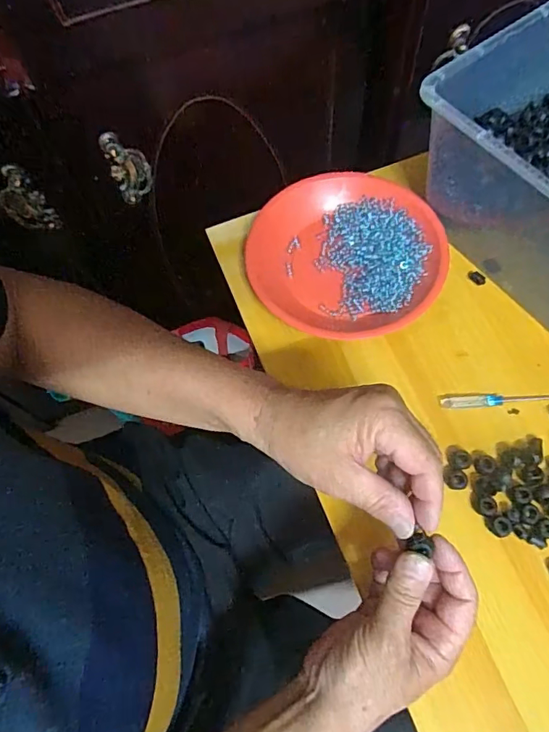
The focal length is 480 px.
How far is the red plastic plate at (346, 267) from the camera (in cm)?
49.6
